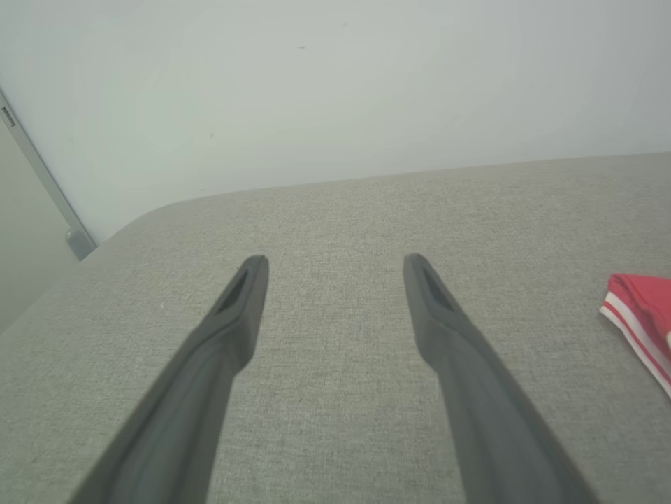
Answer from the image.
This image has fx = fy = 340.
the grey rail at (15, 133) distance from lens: 706 millimetres
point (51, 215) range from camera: 799 millimetres
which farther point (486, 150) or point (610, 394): Point (486, 150)
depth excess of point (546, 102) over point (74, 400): 311 millimetres
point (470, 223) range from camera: 314 millimetres
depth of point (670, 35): 467 millimetres
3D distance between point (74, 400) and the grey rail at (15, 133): 767 millimetres
